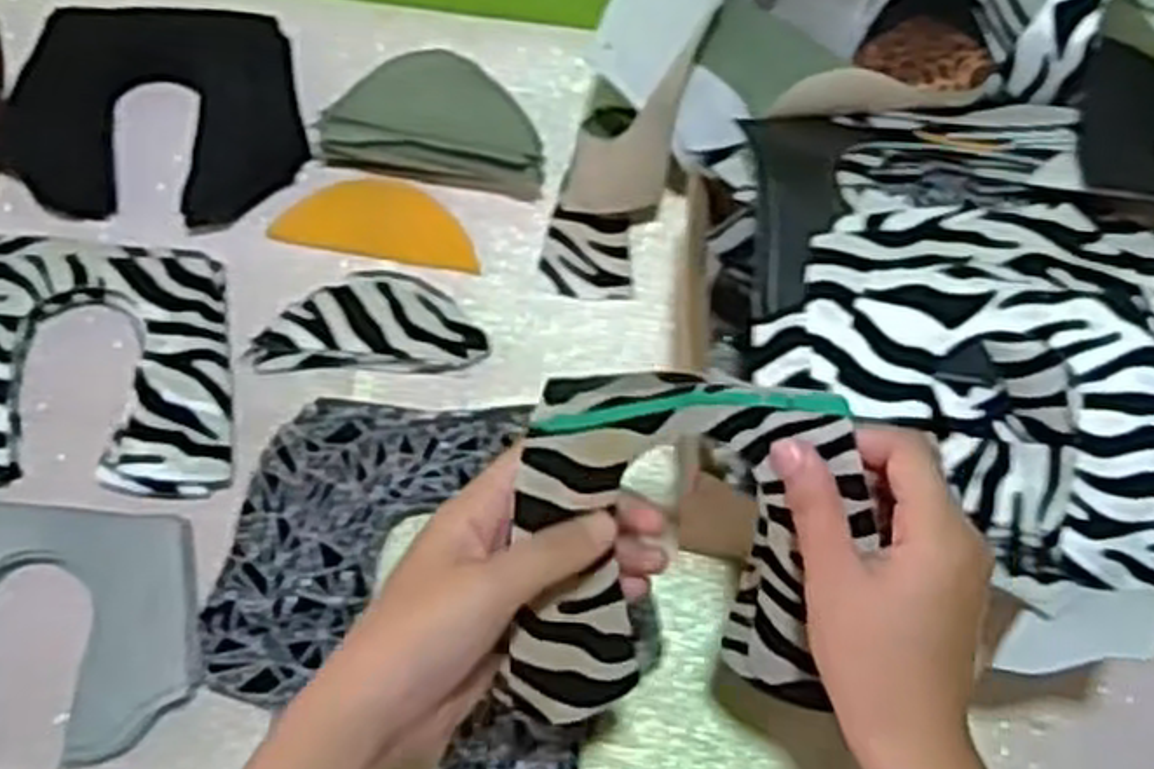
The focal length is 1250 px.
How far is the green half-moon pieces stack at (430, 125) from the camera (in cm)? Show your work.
Opposite edges: (319, 114), (545, 154)
Real span ≈ 12.7 cm
Span in pixels = sqrt((545 - 319)^2 + (154 - 114)^2) = 230 px
Distance = focal length * real span / span in pixels = 1250 * 12.7 / 230 = 69.0 cm
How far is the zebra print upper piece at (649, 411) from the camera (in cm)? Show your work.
Opposite edges: (511, 521), (885, 521)
Real span ≈ 13.7 cm
Span in pixels = 885 - 511 = 374 px
Distance = focal length * real span / span in pixels = 1250 * 13.7 / 374 = 45.8 cm
